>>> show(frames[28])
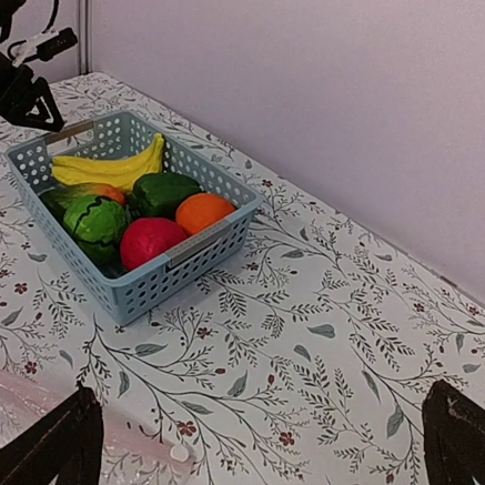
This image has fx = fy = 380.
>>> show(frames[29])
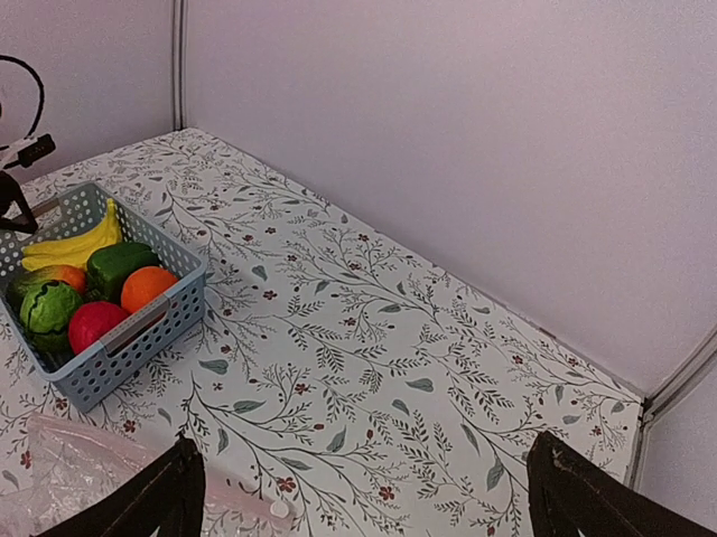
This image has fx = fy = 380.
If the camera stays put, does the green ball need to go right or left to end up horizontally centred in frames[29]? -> right
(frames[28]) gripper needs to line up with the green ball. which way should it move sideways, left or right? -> left
